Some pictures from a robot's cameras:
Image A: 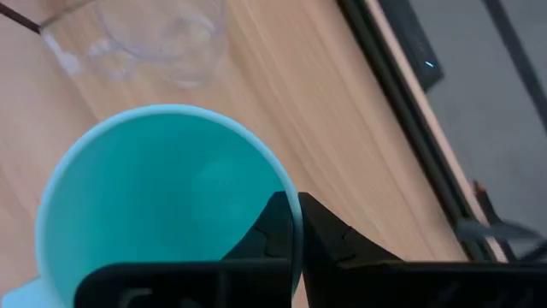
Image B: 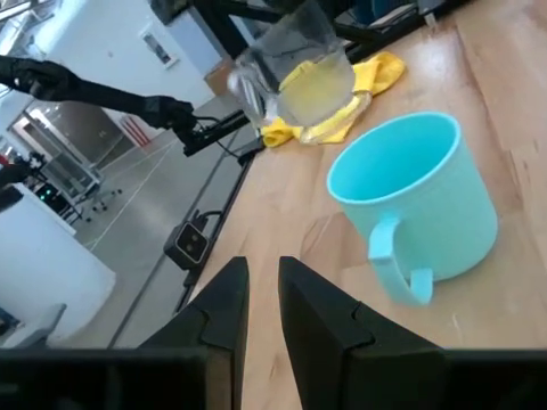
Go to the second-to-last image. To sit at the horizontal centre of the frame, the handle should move right.
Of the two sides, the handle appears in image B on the right.
